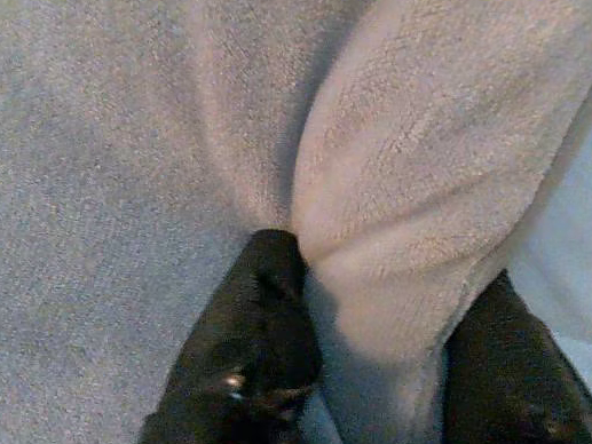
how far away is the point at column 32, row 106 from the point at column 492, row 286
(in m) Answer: Best guess: 0.084m.
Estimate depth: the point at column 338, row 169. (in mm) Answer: Approximately 73mm.
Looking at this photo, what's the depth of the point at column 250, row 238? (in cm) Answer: About 9.4cm from the camera.
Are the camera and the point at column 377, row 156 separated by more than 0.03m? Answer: yes
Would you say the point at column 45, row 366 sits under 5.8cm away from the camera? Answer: no
